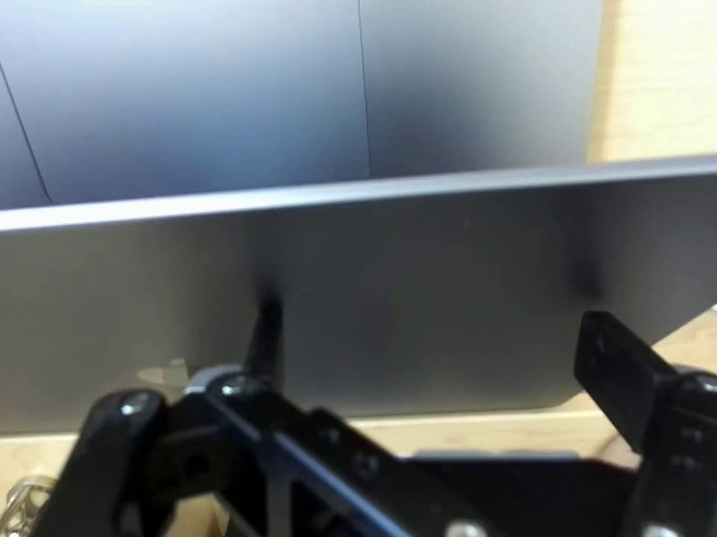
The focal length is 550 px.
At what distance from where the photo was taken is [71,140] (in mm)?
250

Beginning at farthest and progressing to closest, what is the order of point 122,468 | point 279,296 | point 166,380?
1. point 166,380
2. point 279,296
3. point 122,468

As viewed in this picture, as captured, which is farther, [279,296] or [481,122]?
[481,122]

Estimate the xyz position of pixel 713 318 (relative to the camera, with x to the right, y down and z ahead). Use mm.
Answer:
(195, 27, 315)

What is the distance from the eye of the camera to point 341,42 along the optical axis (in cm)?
23.3

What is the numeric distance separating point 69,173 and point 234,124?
8.6 centimetres

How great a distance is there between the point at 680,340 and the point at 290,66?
26.2cm

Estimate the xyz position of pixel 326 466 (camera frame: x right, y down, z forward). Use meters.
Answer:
(-0.005, 0.031, 0.084)

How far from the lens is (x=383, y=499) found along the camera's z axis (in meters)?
0.08

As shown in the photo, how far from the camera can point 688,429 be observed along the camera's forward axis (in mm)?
98

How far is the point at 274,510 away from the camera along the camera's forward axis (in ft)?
0.32

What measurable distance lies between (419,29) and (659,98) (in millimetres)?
117

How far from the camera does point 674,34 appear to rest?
246 millimetres

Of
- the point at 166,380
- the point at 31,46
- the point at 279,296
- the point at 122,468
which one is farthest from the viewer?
the point at 31,46

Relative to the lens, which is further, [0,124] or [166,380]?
[0,124]

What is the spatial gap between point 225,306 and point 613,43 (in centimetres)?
20.7

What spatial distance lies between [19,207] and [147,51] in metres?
0.11

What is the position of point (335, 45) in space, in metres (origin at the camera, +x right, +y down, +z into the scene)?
(-0.010, -0.095, 0.233)

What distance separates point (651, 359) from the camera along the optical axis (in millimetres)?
133

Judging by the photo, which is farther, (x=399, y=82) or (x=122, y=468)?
(x=399, y=82)

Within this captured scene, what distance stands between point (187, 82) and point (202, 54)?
0.01 m

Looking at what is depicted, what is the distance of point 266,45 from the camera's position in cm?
23.2

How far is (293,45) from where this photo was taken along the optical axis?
23.3 centimetres
